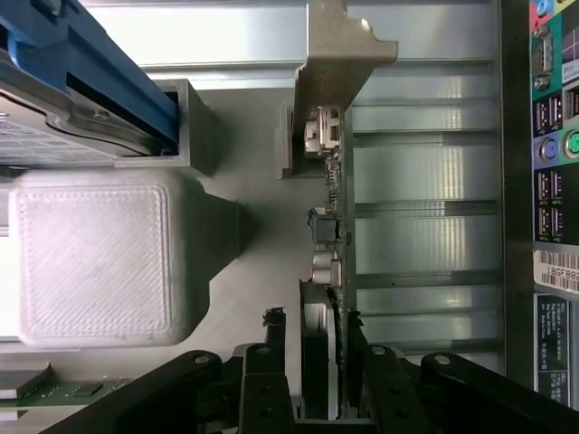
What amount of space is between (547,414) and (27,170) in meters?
0.235

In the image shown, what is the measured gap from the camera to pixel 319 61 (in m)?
0.075

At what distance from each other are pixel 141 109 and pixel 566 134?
7.12 inches

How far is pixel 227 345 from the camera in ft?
0.641

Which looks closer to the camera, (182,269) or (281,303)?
(182,269)

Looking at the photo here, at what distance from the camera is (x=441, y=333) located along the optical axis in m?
0.200

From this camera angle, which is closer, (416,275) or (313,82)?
(313,82)

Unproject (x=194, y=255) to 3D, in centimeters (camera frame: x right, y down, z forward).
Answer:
(-1.6, 0.6, 6.0)

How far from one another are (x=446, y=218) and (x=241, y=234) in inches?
4.50

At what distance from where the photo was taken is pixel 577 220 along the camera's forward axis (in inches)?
6.15

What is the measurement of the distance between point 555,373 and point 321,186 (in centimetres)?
15.7

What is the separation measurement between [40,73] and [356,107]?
15.8 cm

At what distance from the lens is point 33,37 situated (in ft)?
0.215

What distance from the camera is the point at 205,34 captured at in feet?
0.647

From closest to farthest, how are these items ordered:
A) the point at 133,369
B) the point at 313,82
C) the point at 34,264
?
1. the point at 34,264
2. the point at 313,82
3. the point at 133,369

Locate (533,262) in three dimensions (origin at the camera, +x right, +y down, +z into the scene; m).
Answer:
(0.127, 0.021, 0.183)

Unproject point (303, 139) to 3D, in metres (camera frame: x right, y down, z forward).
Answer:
(0.007, -0.037, 0.161)

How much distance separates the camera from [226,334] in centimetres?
19.5

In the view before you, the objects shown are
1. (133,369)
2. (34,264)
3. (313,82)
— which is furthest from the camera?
(133,369)

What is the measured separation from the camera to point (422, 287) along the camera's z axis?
0.199m

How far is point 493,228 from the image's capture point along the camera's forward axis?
197mm

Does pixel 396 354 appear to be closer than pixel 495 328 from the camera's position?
Yes

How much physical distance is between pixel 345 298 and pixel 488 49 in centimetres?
16.9
